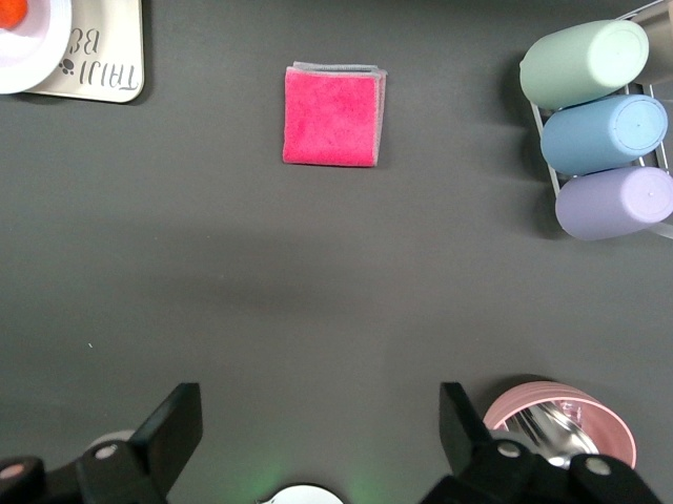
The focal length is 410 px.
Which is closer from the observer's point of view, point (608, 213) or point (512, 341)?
point (608, 213)

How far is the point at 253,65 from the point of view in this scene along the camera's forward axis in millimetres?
508

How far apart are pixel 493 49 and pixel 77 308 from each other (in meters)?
0.692

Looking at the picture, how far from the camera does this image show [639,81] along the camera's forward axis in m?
0.412

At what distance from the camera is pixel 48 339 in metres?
0.647

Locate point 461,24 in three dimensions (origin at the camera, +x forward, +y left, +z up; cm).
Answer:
(47.5, -14.3, 27.0)

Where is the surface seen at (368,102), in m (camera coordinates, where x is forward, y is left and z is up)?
(0.492, -0.035, 0.183)

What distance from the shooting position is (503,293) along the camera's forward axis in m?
0.560

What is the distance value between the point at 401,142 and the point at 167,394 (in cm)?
53.3

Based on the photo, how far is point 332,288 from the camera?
58.1 cm

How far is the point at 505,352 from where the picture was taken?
58.3 centimetres

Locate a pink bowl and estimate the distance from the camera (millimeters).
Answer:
(568, 414), 548 millimeters

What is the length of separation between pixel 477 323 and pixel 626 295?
0.199 metres

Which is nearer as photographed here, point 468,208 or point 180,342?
point 468,208

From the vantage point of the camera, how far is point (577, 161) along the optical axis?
409 millimetres

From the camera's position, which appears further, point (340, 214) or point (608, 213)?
point (340, 214)

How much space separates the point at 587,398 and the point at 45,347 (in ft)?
2.621

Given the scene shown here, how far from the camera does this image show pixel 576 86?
36.6 centimetres
